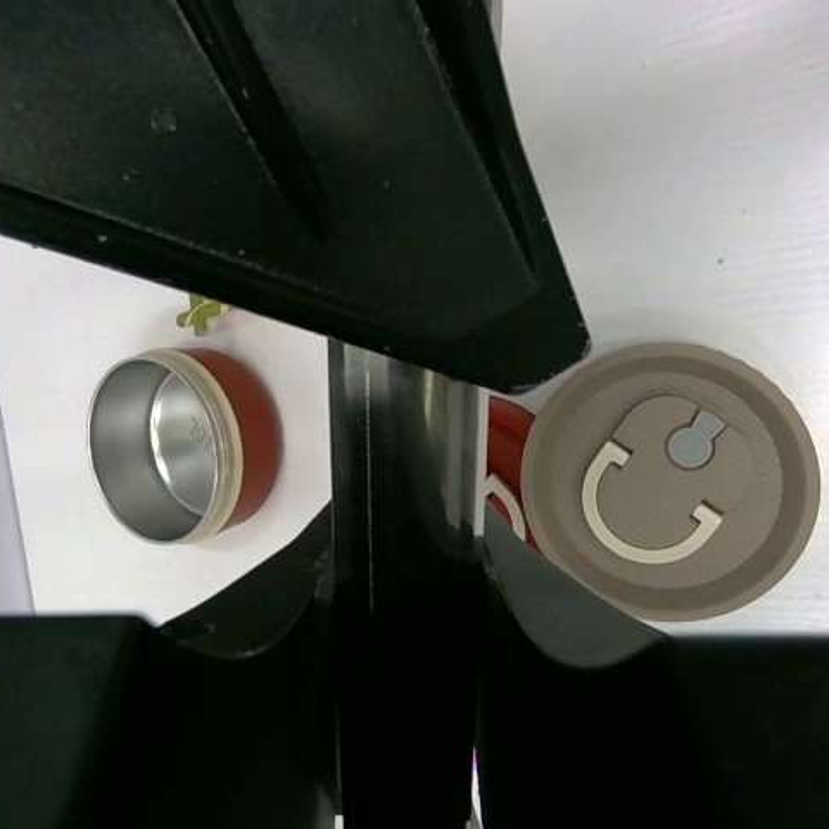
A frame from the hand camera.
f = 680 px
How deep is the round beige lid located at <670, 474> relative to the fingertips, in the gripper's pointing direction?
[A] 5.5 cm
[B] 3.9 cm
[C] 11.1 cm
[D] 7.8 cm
D
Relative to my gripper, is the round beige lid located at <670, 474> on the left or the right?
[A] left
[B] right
B
